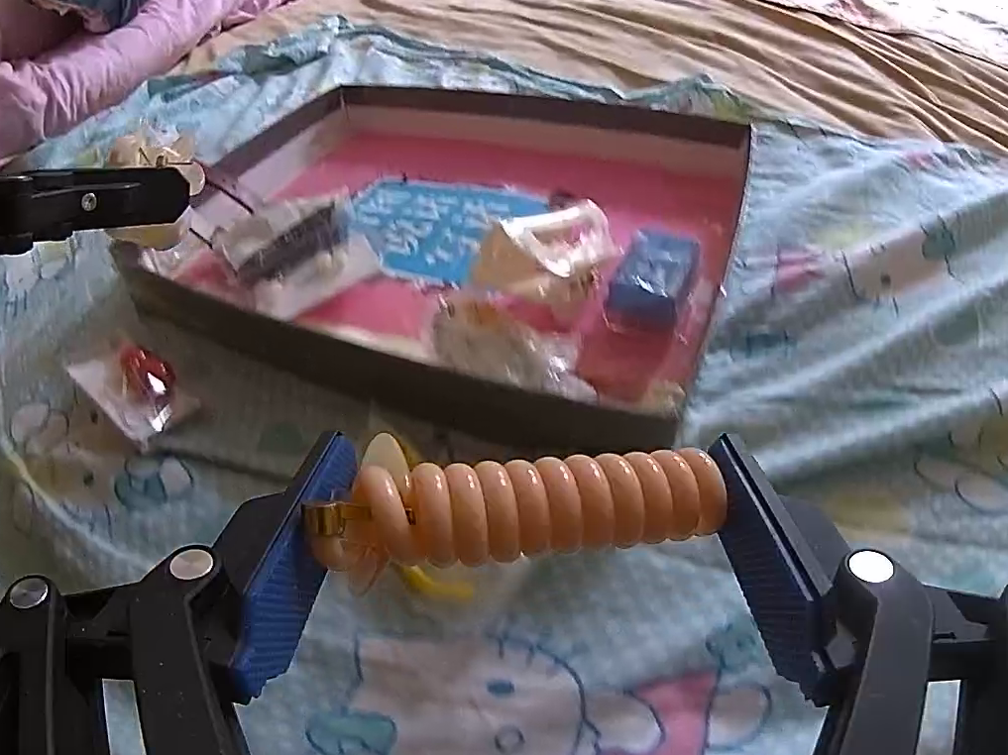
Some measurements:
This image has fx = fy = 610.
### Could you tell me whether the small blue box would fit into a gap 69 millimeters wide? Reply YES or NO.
YES

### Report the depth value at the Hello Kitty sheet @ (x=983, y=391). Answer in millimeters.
185

